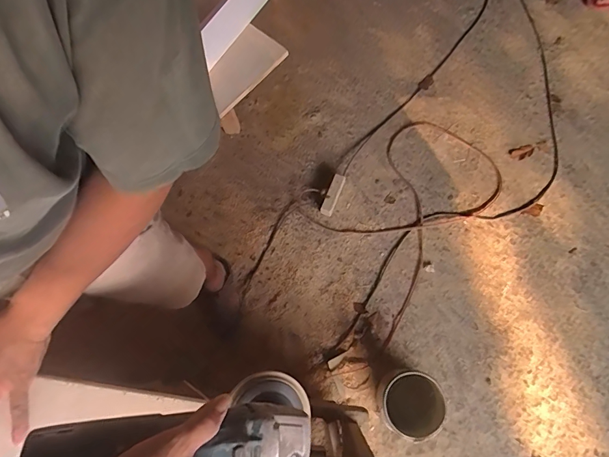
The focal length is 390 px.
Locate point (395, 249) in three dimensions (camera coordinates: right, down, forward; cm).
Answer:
(34.3, 7.9, 148.0)

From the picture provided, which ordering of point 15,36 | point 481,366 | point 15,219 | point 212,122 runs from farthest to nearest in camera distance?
point 481,366 > point 212,122 > point 15,219 > point 15,36

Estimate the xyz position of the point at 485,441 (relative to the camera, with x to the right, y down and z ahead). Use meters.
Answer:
(0.582, 0.686, 1.261)

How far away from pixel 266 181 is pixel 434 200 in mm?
670

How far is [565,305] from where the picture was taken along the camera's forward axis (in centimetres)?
137.8

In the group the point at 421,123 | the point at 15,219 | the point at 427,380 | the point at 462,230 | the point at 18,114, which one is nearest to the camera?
the point at 18,114

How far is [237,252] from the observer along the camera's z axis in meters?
1.503

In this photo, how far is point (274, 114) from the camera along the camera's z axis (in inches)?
67.89

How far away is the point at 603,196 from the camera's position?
1.481 metres

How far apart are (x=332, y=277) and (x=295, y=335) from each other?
0.800 feet

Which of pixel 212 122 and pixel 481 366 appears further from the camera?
pixel 481 366

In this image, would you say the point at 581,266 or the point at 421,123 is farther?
the point at 421,123

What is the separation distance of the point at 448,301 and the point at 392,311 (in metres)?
0.207

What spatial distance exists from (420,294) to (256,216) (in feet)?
2.223

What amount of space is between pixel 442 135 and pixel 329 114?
489 mm

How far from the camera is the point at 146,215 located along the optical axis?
0.456 m

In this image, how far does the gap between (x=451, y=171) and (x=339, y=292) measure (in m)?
0.679

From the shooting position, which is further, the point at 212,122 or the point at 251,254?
the point at 251,254

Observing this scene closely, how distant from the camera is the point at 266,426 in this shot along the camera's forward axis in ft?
1.171

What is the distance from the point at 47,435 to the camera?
1.036 feet

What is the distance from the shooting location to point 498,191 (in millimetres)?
1520

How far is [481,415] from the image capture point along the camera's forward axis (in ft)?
4.182

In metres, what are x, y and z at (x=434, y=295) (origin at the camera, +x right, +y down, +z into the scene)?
(0.470, 0.243, 1.419)
